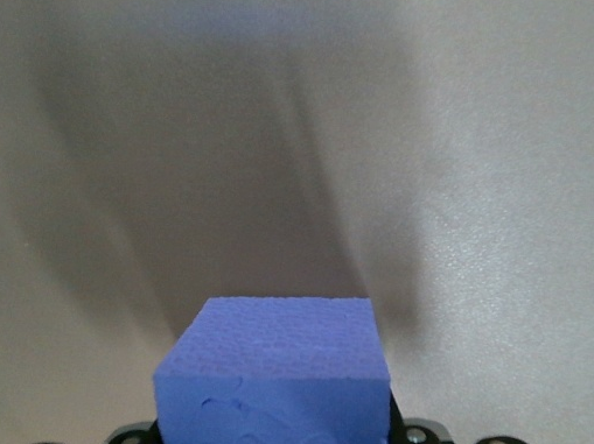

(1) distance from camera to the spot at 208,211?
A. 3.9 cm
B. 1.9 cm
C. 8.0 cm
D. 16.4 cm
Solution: D.
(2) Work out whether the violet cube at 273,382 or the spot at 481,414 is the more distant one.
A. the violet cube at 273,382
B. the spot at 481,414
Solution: B.
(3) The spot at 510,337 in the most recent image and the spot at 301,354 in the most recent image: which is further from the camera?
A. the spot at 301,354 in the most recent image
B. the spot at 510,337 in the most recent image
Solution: B.
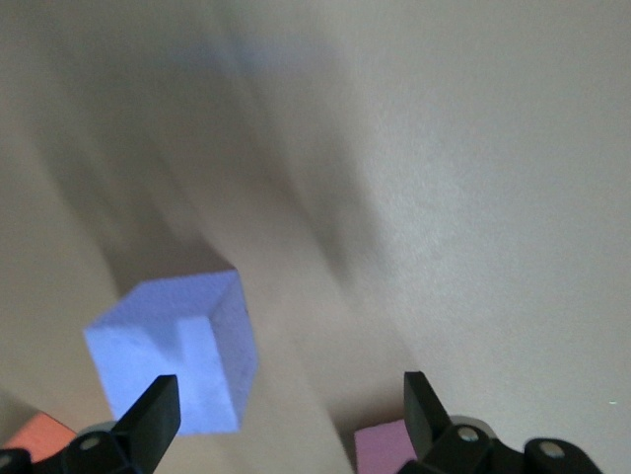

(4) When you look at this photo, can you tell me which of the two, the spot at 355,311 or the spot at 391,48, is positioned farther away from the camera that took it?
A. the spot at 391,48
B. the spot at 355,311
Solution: B.
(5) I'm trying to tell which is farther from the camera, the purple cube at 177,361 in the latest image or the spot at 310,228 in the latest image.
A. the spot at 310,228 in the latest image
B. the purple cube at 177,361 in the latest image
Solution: A.
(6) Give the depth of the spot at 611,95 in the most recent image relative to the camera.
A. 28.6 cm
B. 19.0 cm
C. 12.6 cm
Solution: B.
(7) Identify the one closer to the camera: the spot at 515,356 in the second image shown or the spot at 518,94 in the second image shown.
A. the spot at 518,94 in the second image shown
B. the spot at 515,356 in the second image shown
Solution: A.
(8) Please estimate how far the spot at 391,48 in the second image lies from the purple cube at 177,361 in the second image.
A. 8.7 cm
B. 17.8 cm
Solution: B.
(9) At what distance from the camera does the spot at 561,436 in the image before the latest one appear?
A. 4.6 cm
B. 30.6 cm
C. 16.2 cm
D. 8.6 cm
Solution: C.
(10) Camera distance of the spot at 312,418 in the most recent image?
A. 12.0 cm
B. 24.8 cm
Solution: B.
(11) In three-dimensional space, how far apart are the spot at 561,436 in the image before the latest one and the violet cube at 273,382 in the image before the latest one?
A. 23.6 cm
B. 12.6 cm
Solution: B.
